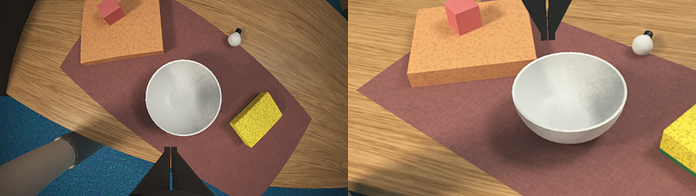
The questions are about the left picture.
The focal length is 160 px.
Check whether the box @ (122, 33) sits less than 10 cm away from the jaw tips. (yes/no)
no
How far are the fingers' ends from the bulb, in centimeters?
28.4 cm
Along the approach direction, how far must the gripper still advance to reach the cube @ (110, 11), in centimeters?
16.6 cm
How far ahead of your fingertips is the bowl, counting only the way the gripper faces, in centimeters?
19.2 cm
